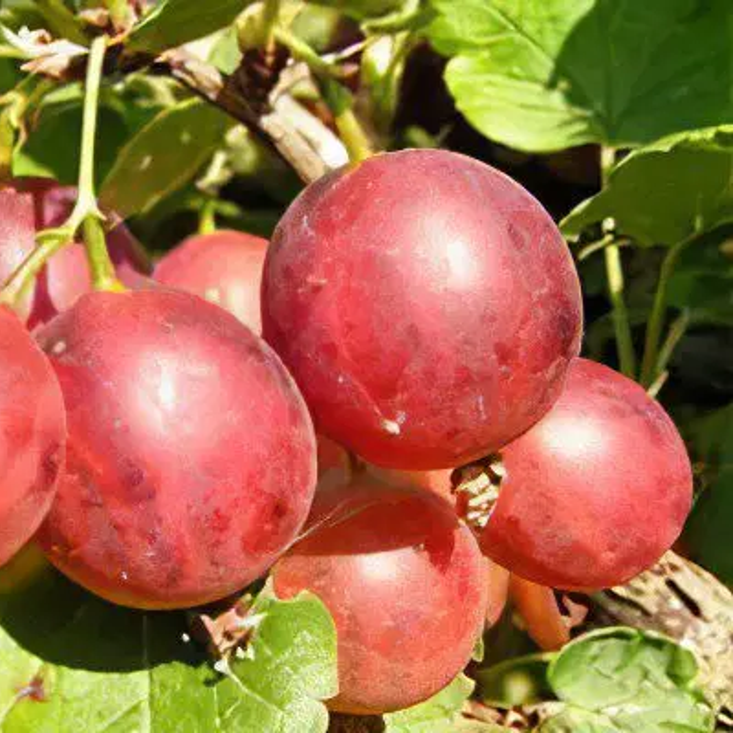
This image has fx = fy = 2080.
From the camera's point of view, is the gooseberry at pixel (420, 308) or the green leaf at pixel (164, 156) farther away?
the green leaf

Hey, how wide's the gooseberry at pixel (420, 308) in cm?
2.2 centimeters

